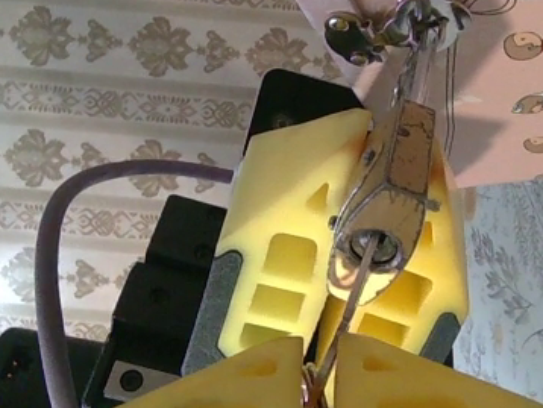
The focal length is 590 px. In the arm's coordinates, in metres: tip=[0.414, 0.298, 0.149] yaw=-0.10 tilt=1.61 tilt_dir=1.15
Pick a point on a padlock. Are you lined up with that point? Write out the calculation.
Padlock: at (393, 176)
Going straight down, the gripper lands: right of the image
Offset right in the image ≈ 0.031 m (measured in the arm's xy plane; from this camera angle, the point appears left of the landing spot)
Offset up in the image ≈ 0.002 m
Image right, in the arm's axes = (cos(yaw), sin(yaw)) = (cos(-0.10), sin(-0.10)) = (0.995, -0.100)
Image up, in the arm's axes = (-sin(yaw), cos(yaw)) = (0.100, 0.995)
Move = offset right × image right + offset up × image up = 0.031 × (0.995, -0.100) + 0.002 × (0.100, 0.995) = (0.031, -0.001) m
Goal = tip + move = (0.414, 0.298) + (0.031, -0.001) = (0.445, 0.297) m
Distance to move = √(0.031² + (-0.001)²) = 0.031 m
Lined up (within 0.02 m)? 0.031 ≥ 0.02, so no
